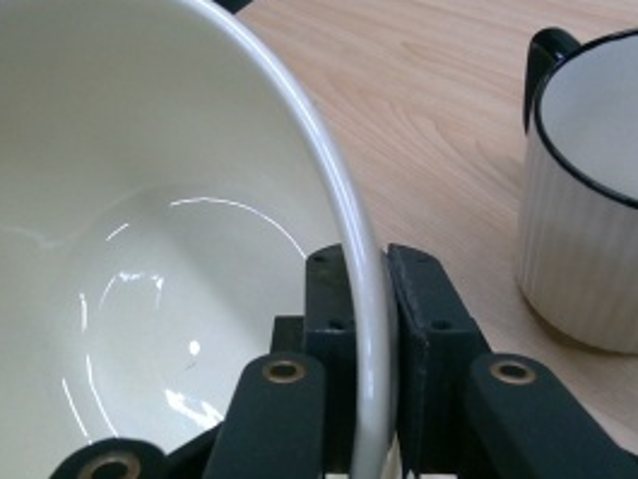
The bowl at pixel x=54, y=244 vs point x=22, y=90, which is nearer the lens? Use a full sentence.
Between the bowl at pixel x=54, y=244 and point x=22, y=90, the one that comes first in depth is point x=22, y=90.
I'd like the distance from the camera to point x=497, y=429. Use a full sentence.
Relative to the camera, point x=497, y=429 sits at a depth of 5.9 cm.
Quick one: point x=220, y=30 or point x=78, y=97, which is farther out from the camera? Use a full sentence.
Ranking point x=78, y=97 and point x=220, y=30 by depth, the farther comes out as point x=78, y=97.
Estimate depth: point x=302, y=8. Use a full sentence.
The distance between the lens and point x=302, y=8 is 43.6 cm.
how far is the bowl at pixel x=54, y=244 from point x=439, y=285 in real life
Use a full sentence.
The direct distance between point x=439, y=285 and the bowl at pixel x=54, y=244 works out to 13.9 cm.
